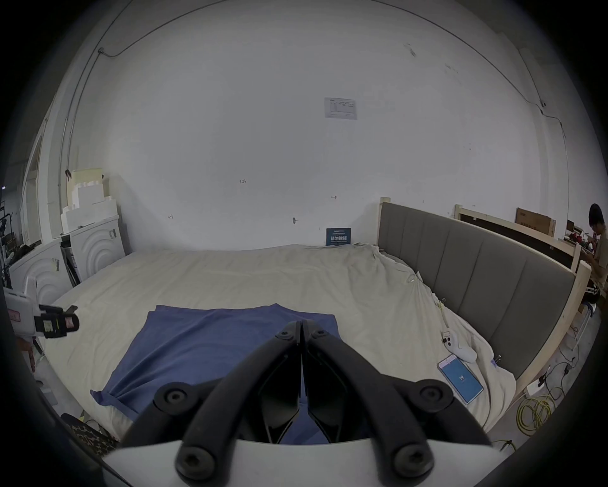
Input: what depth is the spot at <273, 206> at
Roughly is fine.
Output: That's 119 cm.
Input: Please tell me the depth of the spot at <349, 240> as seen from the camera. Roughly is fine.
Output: Its depth is about 128 cm.
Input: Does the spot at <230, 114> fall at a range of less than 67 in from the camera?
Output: Yes.
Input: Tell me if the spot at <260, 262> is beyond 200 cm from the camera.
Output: No.
